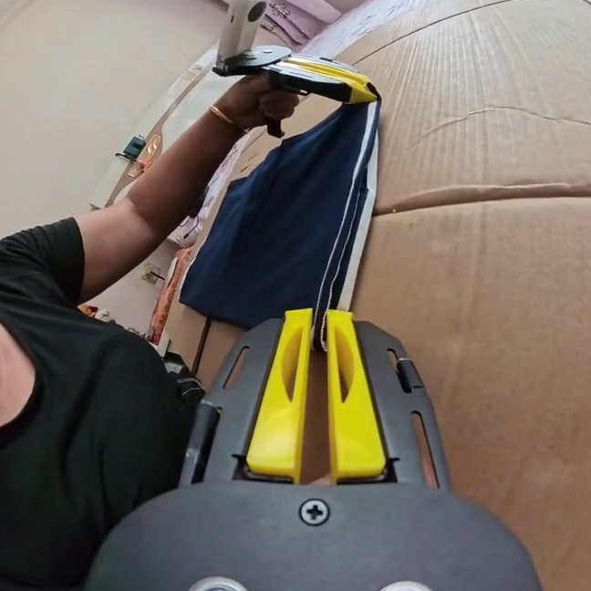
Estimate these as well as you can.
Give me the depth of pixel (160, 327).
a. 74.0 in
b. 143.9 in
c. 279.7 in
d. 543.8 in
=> a. 74.0 in
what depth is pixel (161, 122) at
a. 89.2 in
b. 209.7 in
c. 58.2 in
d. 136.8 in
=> a. 89.2 in
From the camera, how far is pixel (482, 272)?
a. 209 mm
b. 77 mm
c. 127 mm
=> a. 209 mm
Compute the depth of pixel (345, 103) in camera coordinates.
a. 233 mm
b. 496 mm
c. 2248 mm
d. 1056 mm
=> b. 496 mm
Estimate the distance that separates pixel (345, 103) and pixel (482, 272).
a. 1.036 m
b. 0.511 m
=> b. 0.511 m
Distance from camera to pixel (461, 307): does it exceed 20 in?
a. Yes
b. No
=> b. No
